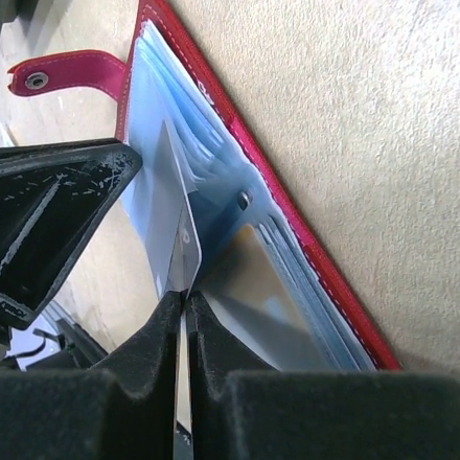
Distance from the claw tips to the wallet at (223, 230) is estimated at 0.029 meters.
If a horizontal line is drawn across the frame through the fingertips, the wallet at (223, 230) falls above it.
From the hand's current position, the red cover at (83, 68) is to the left.
